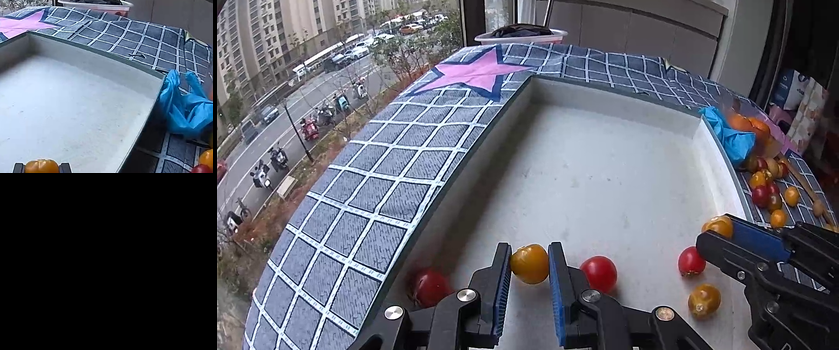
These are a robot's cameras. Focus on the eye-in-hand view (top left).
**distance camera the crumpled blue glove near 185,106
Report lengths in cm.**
20.6 centimeters

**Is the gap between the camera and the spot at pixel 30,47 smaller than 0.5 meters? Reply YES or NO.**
YES

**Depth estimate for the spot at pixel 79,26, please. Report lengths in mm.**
403 millimeters

